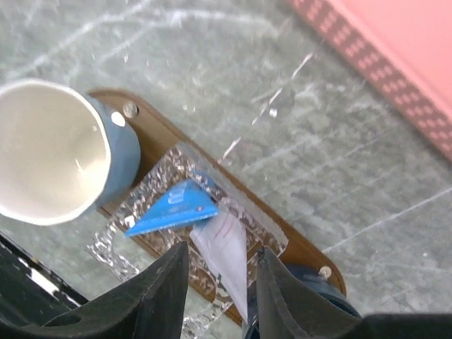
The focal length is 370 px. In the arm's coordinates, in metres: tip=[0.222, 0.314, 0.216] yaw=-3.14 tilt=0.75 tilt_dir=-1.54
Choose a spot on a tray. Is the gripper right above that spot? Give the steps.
Tray: at (153, 135)
Going straight down, the gripper lands at: (235, 198)
Offset right in the picture ≈ -0.070 m
Offset up in the picture ≈ 0.057 m
Picture right, in the arm's axes = (cos(yaw), sin(yaw)) = (cos(-3.14), sin(-3.14)) = (-1.000, -0.002)
Picture up, in the arm's axes = (-sin(yaw), cos(yaw)) = (0.002, -1.000)
Move = offset right * picture right + offset up * picture up = -0.070 * (-1.000, -0.002) + 0.057 * (0.002, -1.000) = (0.070, -0.057) m
New position = tip + move = (0.222, 0.314) + (0.070, -0.057) = (0.292, 0.257) m
Length of the move = sqrt(0.070^2 + (-0.057)^2) = 0.090 m
Lined up (within 0.02 m)? 0.090 >= 0.02, so no
